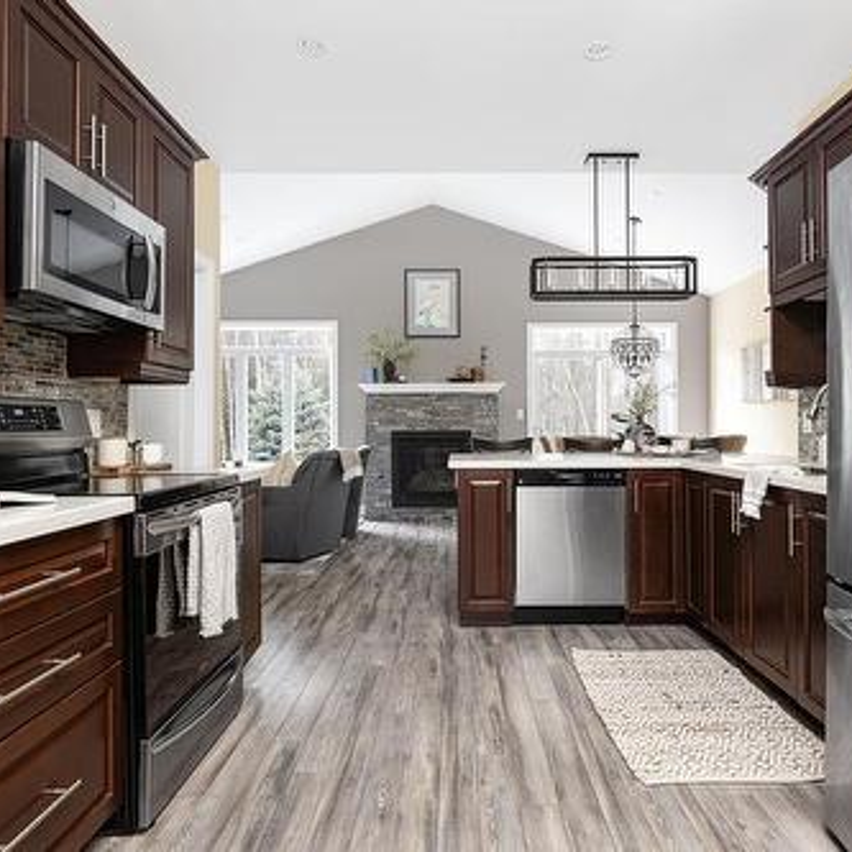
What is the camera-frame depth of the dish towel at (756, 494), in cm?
282.6
